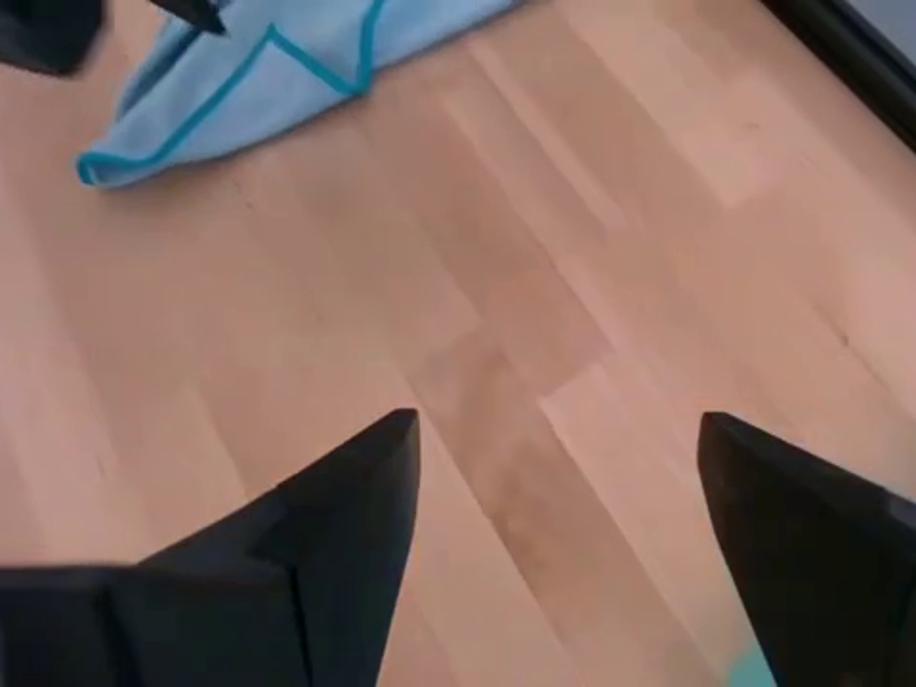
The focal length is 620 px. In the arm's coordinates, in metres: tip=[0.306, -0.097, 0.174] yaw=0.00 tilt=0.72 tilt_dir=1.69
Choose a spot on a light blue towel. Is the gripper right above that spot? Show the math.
Light blue towel: pixel (220, 88)
Going straight down, the gripper lands at: (573, 524)
Gap right in the image ≈ -0.196 m
Gap up in the image ≈ 0.242 m
Image right, in the arm's axes = (cos(yaw), sin(yaw)) = (cos(0.00), sin(0.00)) = (1.000, 0.000)
Image up, in the arm's axes = (-sin(yaw), cos(yaw)) = (0.000, 1.000)
Move = gap right · image right + gap up · image up = -0.196 · (1.000, 0.000) + 0.242 · (0.000, 1.000) = (-0.196, 0.242) m
Goal = tip + move = (0.306, -0.097) + (-0.196, 0.242) = (0.110, 0.145) m
Length of the move = √((-0.196)² + 0.242²) = 0.311 m
Lined up (within 0.02 m)? 0.311 ≥ 0.02, so no
